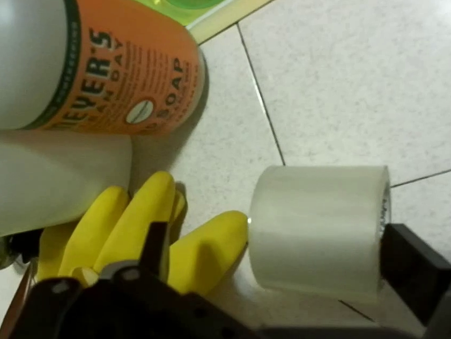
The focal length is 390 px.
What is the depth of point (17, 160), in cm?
17.9
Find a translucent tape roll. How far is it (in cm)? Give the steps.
Pixel: (318, 214)
Endpoints: (249, 226), (381, 234)
Span in pixels = sqrt((381 - 249)^2 + (234 - 226)^2) = 132 px
Real span ≈ 5.1 cm
Depth = focal length * real span / span in pixels = 390 * 5.1 / 132 = 15.1 cm
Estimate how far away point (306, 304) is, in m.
0.213
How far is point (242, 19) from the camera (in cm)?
21.3
